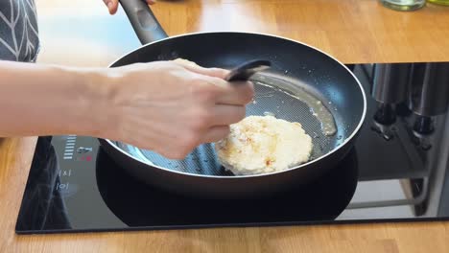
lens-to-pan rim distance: 913 mm
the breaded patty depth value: 1011 mm
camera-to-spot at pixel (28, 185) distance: 997 mm
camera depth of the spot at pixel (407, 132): 1064 mm
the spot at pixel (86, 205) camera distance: 972 mm
